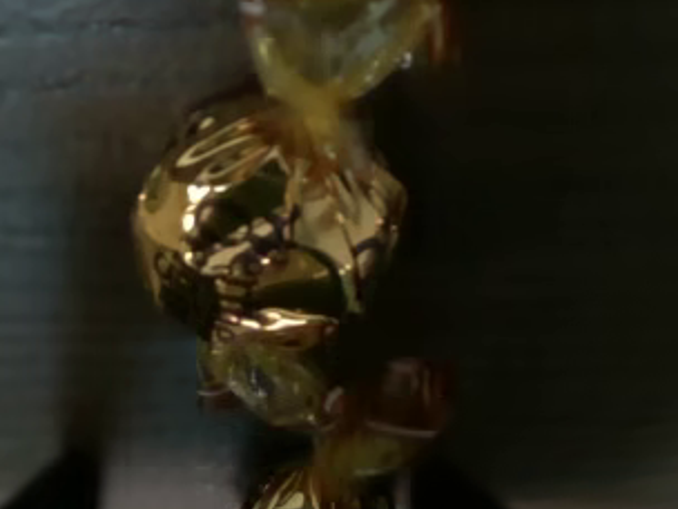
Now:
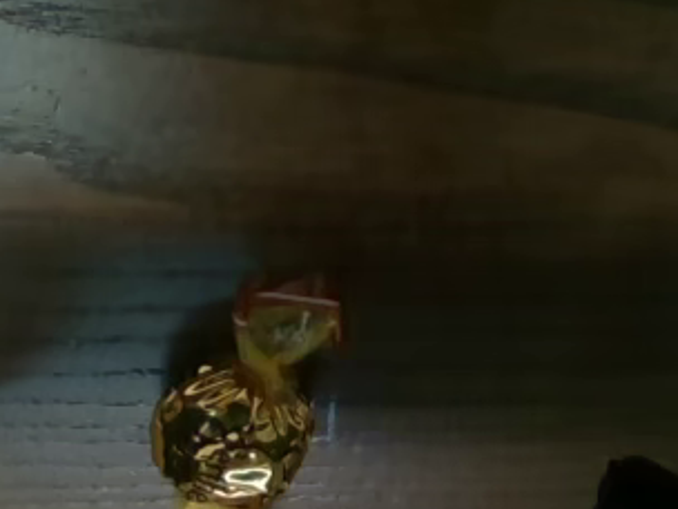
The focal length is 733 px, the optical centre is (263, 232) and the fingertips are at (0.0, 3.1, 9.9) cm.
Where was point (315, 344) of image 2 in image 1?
[398, 58]
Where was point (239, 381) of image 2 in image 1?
[267, 135]
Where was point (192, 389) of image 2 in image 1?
[189, 156]
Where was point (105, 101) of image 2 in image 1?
out of view
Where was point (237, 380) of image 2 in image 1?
[263, 135]
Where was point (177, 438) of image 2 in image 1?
[170, 241]
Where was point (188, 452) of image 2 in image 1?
[191, 262]
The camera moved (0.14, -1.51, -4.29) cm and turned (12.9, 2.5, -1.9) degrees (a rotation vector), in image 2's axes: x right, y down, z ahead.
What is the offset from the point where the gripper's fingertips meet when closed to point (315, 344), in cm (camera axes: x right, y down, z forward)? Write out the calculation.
Match in image 1: (398, 58)
Lens distortion: small
With the camera's turn undone = (398, 58) rotated by (-12.9, -2.5, 1.9) degrees = (365, 231)
Shift in y = 231 - 344 = -113 px
Pixels from centre = 231 - 232 = -1 px
Depth = (focal length * move down - pixels from centre * move ahead) / shift = (733 * (-1.51) - (-1) * (-4.29)) / (-113) = (-1106.83 - 4.29) / (-113) = -1111.12 / (-113) = 9.8 cm
Right of the camera = (x - centre x) * depth / focal length = (315 - 263) * 9.8 / 733 = 0.7 cm
Down from the camera = (y - centre y) * depth / focal length = (344 - 232) * 9.8 / 733 = 1.5 cm
Offset = (right, down, depth) - fingertips = (0.7, 1.5, 9.8) - (0.0, 3.1, 9.9) = (0.7, -1.6, -0.1) cm
Is that point where the fingertips would close? maybe
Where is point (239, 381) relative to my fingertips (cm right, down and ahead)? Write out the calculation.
Match in image 1: (267, 135)
Lens distortion: small
With the camera's turn undone = (267, 135) rotated by (-12.9, -2.5, 1.9) degrees = (235, 300)
Shift in y = 300 - 381 = -81 px
Pixels from centre = 300 - 232 = 68 px
Depth = (focal length * move down - pixels from centre * move ahead) / shift = (733 * (-1.51) - 68 * (-4.29)) / (-81) = (-1106.83 - (-291.72)) / (-81) = -815.11 / (-81) = 10.1 cm
Right of the camera = (x - centre x) * depth / focal length = (239 - 263) * 10.1 / 733 = -0.3 cm
Down from the camera = (y - centre y) * depth / focal length = (381 - 232) * 10.1 / 733 = 2.1 cm
Offset = (right, down, depth) - fingertips = (-0.3, 2.1, 10.1) - (0.0, 3.1, 9.9) = (-0.3, -1.0, 0.2) cm
Is that point where the fingertips would close? maybe
